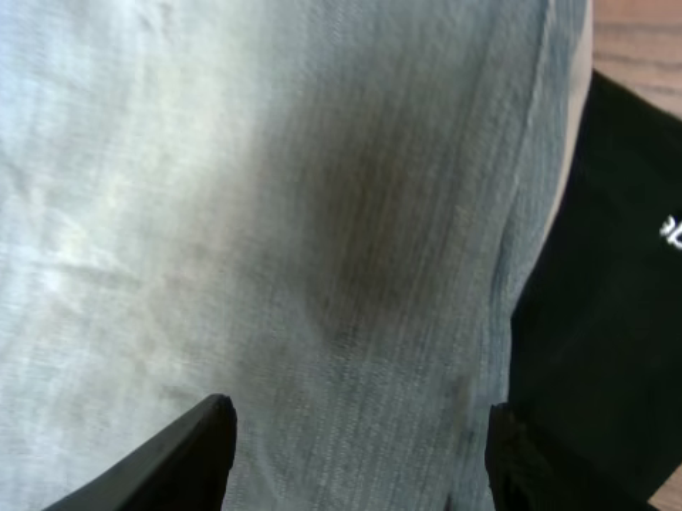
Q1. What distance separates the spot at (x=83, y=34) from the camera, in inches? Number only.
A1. 6.2

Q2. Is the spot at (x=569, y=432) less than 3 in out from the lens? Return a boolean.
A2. false

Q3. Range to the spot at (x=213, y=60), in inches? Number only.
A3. 5.7

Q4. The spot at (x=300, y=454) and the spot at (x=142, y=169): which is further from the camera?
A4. spot at (x=142, y=169)

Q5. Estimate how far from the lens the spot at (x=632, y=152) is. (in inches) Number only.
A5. 5.4

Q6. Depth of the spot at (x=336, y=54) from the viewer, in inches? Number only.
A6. 5.4

